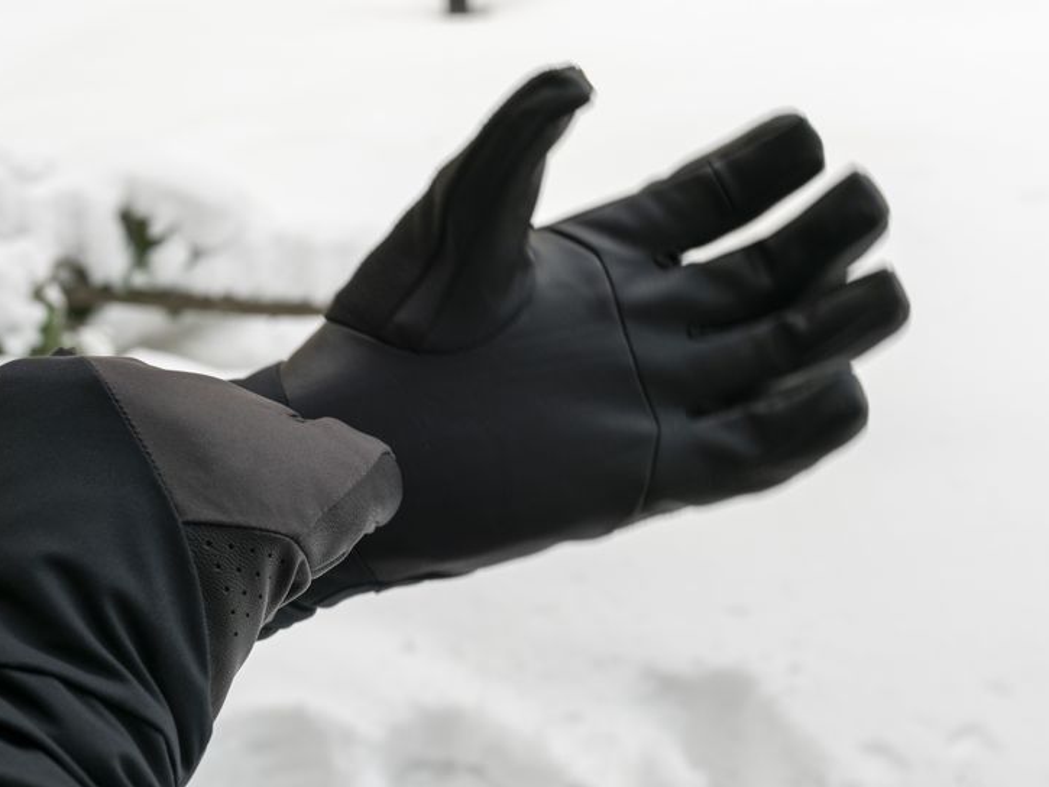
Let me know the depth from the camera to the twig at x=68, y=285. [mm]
1097 mm.
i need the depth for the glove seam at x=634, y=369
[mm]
Approximately 729 mm.
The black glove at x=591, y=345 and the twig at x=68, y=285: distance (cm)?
Straight line: 44.4 cm.
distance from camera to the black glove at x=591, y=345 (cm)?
Maybe 72.5 cm.
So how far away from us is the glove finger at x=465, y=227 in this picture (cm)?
Maybe 69.0 cm.
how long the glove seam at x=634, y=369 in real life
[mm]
I make the glove seam at x=634, y=369 about 97 mm.
